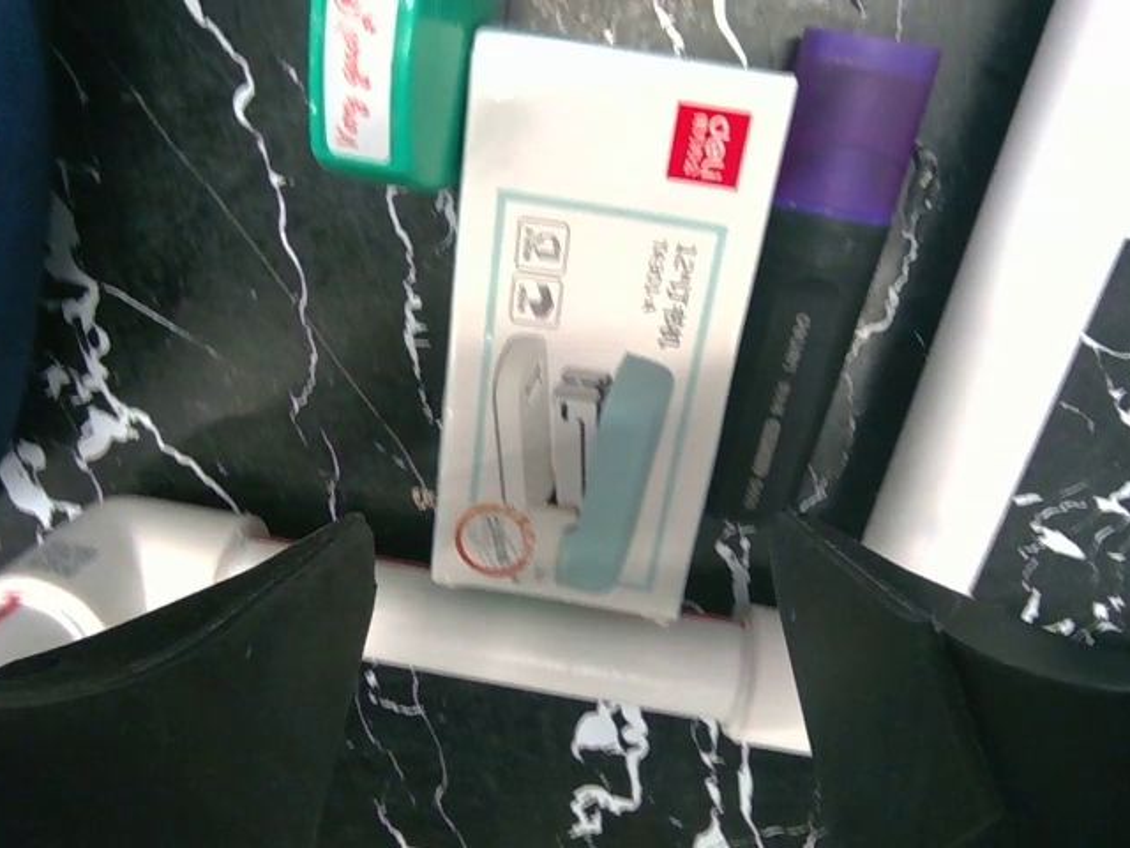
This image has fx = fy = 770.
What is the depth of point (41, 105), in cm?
14.1
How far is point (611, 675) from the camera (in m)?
0.186
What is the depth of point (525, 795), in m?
0.243
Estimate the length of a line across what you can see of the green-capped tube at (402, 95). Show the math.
Physical span ≈ 2.5 cm
Edges: (308, 95), (463, 95)
Span in the image = 463 - 308 = 155 px
